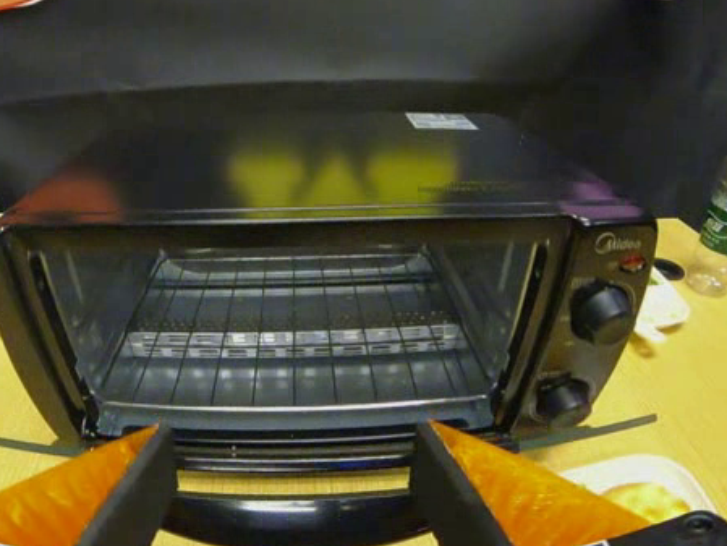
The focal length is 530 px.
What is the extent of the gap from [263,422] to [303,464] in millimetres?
36

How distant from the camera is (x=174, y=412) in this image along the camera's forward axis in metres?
0.279

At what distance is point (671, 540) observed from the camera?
7.2 cm

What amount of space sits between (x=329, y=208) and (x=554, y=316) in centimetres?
12.1

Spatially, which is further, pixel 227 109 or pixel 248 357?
pixel 227 109

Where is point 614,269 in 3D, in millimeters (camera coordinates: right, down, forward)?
(118, 0, 224)

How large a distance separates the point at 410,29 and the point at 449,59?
67mm

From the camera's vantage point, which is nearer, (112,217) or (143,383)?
(112,217)

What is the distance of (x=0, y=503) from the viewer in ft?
0.279

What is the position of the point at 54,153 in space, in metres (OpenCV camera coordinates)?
(-0.408, -0.176, 0.581)

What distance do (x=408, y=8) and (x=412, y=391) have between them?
0.526 m

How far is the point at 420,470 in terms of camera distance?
0.467 feet

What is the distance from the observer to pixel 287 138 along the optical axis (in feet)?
0.998

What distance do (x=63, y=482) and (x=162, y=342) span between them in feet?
0.758

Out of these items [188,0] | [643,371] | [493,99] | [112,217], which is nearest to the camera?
[112,217]

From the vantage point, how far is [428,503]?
0.435 feet

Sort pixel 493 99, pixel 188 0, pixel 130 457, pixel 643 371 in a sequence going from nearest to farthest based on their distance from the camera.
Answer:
pixel 130 457
pixel 643 371
pixel 188 0
pixel 493 99

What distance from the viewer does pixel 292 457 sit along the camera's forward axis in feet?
0.912

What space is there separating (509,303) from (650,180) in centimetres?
62.1

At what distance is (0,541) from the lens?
0.071m

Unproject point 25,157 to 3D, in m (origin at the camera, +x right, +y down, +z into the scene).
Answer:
(-0.455, -0.171, 0.575)

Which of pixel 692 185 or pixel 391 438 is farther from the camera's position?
pixel 692 185

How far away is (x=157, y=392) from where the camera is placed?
28.8 cm
